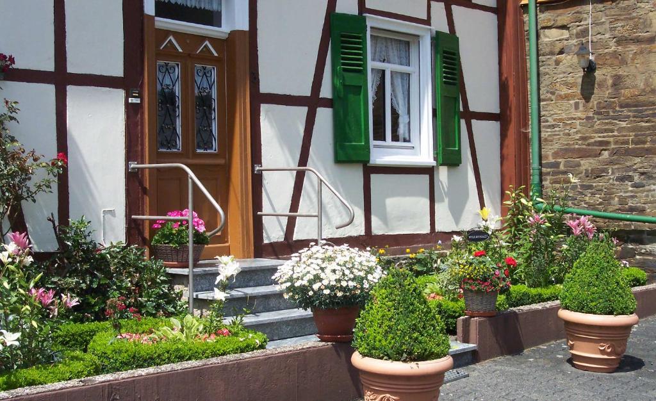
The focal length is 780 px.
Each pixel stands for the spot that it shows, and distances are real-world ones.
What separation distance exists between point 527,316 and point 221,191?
3225 millimetres

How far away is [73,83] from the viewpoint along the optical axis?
658 cm

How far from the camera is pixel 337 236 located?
28.0ft

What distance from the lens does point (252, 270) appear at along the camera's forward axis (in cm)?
698

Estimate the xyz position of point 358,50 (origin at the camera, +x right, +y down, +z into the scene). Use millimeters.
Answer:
(342, -1680, 8711)

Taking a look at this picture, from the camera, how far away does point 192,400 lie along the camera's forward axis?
187 inches

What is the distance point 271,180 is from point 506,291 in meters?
2.58

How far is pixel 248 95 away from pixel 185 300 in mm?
2308

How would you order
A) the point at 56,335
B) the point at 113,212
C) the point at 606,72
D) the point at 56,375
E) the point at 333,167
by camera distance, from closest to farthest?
1. the point at 56,375
2. the point at 56,335
3. the point at 113,212
4. the point at 333,167
5. the point at 606,72

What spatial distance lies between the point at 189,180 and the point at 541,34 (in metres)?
6.59

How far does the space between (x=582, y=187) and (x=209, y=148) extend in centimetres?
544

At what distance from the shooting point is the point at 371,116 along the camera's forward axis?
8961 millimetres

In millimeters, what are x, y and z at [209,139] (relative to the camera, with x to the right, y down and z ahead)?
(-1182, -605, 7754)

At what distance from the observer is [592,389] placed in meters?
5.96

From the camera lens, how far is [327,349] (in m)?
5.43

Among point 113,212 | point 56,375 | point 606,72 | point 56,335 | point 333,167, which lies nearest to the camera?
point 56,375

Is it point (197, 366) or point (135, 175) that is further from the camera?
point (135, 175)

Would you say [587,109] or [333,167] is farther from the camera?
[587,109]

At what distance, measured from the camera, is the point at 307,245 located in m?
8.26

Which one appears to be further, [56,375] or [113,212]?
[113,212]

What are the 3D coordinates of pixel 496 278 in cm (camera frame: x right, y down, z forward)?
(147, 69, 677)

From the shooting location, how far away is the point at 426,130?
9.59m

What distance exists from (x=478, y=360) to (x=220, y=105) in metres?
3.51
